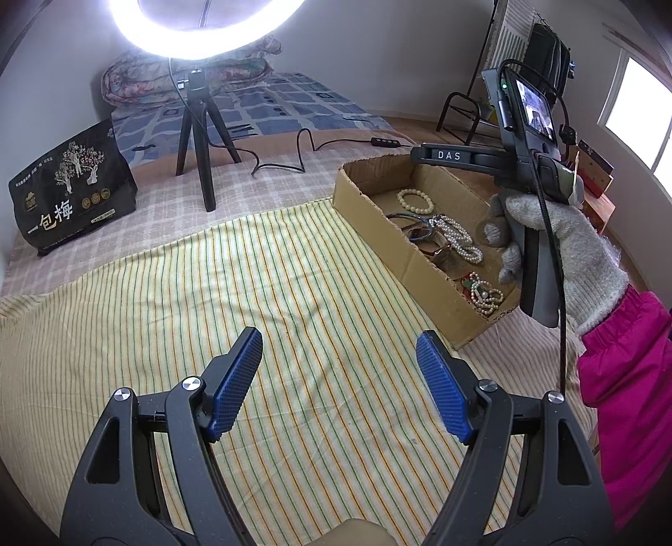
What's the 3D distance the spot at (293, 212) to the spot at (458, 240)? Approximately 22.5 cm
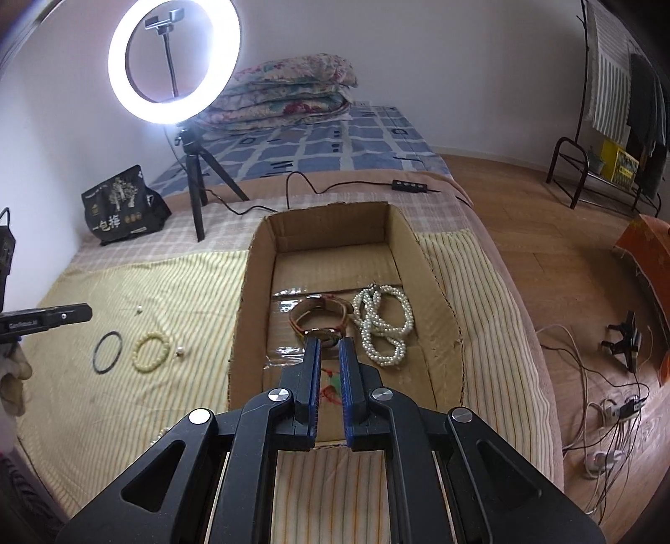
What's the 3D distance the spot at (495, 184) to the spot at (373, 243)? Approximately 126.0 cm
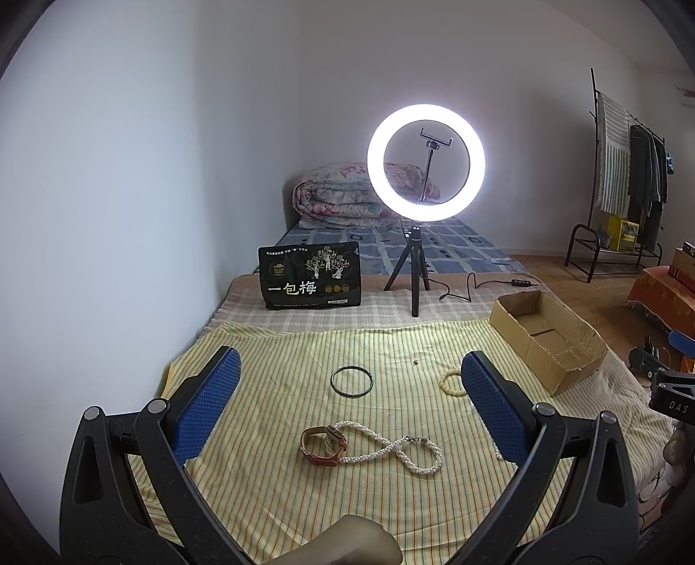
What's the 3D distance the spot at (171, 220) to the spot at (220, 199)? Approximately 21.8 cm
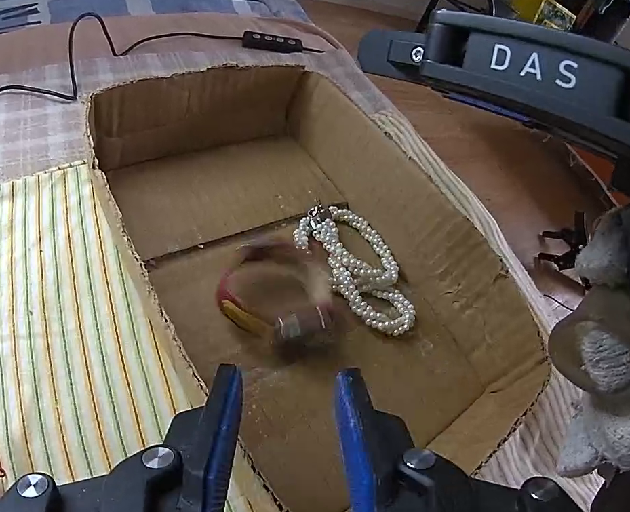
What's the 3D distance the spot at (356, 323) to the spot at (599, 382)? Approximately 16.1 cm
